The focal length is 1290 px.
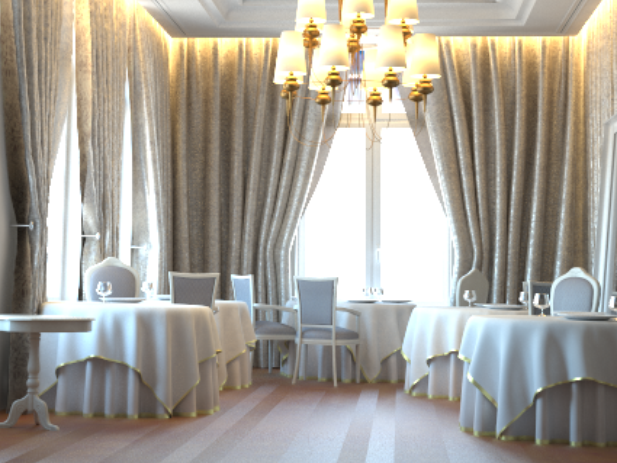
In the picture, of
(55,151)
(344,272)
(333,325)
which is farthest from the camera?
(344,272)

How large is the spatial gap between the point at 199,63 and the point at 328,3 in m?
2.15

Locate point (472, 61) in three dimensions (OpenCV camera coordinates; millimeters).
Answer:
(1992, -2074, 15819)

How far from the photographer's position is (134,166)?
47.7 ft

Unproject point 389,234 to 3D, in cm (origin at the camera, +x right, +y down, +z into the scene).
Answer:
(139, 3, 2266)

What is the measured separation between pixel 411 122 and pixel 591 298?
18.3 ft

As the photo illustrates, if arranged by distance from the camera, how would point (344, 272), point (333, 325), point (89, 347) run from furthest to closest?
point (344, 272) > point (333, 325) > point (89, 347)

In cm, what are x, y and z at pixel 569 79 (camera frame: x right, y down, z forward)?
(312, -184, 1573)

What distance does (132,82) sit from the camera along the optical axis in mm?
14215

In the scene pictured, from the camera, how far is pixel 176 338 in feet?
33.0

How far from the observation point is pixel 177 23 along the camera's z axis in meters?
15.1

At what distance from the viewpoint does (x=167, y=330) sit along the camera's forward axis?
995 cm

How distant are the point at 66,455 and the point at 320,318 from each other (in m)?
6.01

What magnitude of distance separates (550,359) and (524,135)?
6.90 m

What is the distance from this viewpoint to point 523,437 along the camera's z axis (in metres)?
9.38

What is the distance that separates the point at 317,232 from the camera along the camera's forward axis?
22.7 m

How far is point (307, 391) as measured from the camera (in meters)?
12.7

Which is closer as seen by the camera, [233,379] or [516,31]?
[233,379]

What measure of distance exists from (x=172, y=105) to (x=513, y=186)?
170 inches

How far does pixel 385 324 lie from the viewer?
14.2 m

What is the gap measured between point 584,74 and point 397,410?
628cm

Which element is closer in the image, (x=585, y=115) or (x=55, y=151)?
(x=55, y=151)
